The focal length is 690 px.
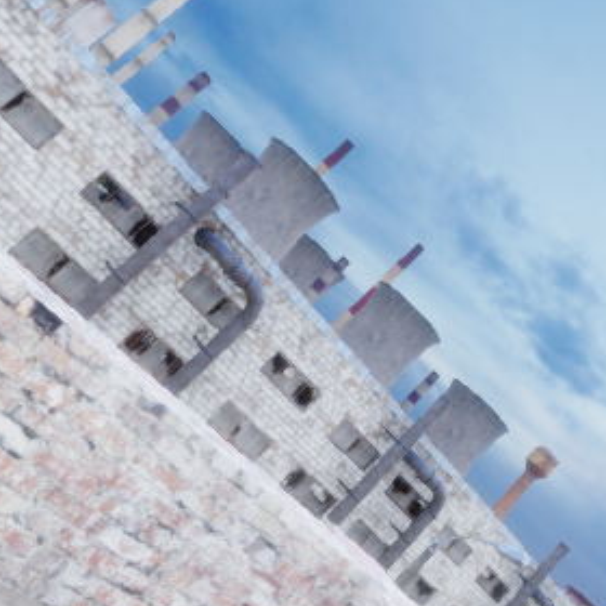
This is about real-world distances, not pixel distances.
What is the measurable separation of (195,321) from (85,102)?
794 centimetres

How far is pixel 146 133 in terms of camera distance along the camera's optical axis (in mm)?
21133

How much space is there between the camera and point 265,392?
1043 inches

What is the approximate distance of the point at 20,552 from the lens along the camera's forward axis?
2.67 metres

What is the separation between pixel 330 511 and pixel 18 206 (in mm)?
17300

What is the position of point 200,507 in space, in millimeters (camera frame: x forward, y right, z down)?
(2923, -388, 794)

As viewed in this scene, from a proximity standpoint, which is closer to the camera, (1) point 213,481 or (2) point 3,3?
(1) point 213,481

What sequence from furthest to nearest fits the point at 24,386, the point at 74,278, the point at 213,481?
1. the point at 74,278
2. the point at 213,481
3. the point at 24,386

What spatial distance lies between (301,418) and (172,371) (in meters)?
19.4

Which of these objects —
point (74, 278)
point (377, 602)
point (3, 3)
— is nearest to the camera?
point (377, 602)

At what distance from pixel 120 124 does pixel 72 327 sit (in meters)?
19.9

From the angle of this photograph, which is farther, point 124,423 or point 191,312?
point 191,312

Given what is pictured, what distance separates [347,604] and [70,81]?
19574 millimetres

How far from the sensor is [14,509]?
2602mm

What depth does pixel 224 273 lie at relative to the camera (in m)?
23.0

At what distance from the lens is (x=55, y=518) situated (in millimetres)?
2678

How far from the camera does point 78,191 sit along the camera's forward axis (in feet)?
69.8

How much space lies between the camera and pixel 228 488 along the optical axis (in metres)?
2.95

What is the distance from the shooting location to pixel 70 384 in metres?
2.52

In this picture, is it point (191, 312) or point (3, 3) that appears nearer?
point (3, 3)

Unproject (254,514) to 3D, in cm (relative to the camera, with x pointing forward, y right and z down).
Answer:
(305, -18, 86)

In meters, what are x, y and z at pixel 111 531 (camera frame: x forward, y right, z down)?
(2.79, -0.69, 0.83)

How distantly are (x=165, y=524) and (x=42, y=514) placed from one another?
463 mm
